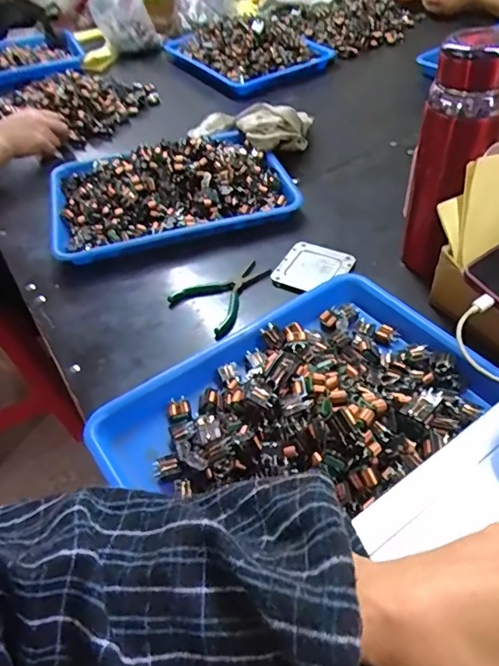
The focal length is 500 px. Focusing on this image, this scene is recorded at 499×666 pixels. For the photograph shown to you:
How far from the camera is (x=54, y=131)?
0.845 m

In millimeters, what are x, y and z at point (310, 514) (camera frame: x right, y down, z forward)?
(25, 75, 209)

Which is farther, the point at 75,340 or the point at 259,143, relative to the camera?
the point at 259,143

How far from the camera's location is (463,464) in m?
0.279

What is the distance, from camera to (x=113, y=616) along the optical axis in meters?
0.207

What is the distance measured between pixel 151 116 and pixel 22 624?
0.970 metres

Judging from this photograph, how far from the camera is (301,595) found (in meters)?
0.179

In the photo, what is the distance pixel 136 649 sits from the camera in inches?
8.05

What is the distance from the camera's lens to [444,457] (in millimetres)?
283

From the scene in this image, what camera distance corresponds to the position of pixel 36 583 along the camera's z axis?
0.196 meters

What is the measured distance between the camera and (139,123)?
98.1 centimetres

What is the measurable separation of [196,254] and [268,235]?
0.100 meters

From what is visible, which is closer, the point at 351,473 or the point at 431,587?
the point at 431,587

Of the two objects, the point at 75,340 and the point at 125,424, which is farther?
the point at 75,340

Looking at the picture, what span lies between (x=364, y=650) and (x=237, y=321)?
15.97 inches

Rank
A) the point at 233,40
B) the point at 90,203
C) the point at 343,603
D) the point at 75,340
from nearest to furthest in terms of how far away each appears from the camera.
the point at 343,603, the point at 75,340, the point at 90,203, the point at 233,40

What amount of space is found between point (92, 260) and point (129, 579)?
0.497 meters

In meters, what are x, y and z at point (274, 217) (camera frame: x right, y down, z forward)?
(0.034, -0.156, 0.680)

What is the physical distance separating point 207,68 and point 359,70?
323mm

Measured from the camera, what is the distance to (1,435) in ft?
4.036

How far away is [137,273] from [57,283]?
0.097 metres

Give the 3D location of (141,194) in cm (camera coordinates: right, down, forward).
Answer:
(-14.5, -18.6, 68.0)

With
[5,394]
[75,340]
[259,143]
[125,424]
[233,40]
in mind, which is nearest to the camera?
[125,424]
